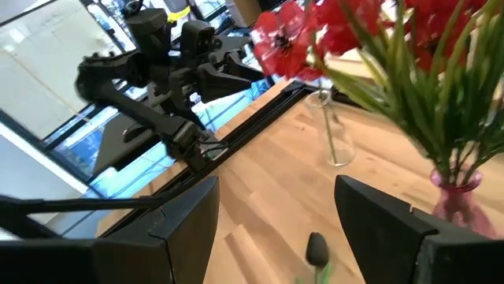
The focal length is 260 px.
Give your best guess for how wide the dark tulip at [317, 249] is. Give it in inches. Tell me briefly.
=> The breadth of the dark tulip at [317, 249] is about 1.1 inches.
